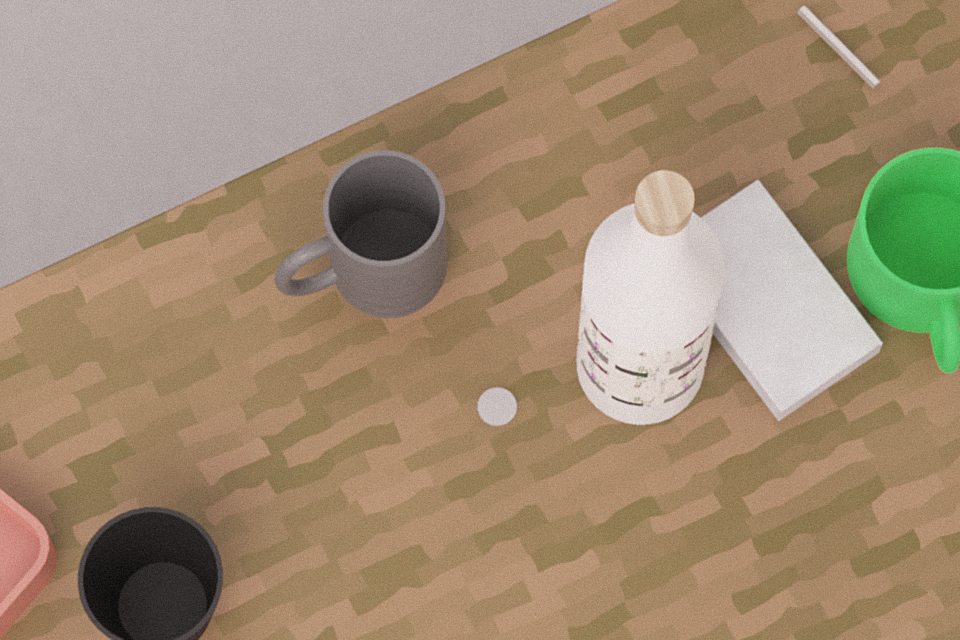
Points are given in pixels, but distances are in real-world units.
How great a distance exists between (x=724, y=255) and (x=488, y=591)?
24.4cm

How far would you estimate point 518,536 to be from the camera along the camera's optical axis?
6.555ft

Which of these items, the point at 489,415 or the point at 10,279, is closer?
the point at 489,415

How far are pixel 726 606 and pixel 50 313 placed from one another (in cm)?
43.8

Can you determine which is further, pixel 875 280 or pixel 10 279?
pixel 10 279

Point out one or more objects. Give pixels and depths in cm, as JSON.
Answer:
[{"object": "coin", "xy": [497, 406], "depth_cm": 201.9}, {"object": "cup", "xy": [150, 576], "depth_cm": 198.8}]

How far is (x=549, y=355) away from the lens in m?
2.03

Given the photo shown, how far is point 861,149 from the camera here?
6.782 ft

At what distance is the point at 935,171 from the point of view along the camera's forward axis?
6.615ft

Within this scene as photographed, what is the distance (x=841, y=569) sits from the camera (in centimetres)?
199.2

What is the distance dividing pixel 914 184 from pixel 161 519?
492 millimetres

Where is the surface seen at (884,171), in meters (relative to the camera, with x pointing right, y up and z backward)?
(0.235, 0.086, -1.983)

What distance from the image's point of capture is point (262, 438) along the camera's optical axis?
2.02 metres

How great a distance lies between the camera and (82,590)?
1910 mm

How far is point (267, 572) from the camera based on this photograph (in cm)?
199.2

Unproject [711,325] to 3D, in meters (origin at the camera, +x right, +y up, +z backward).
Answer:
(0.129, -0.003, -1.894)

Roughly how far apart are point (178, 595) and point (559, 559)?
0.731 feet
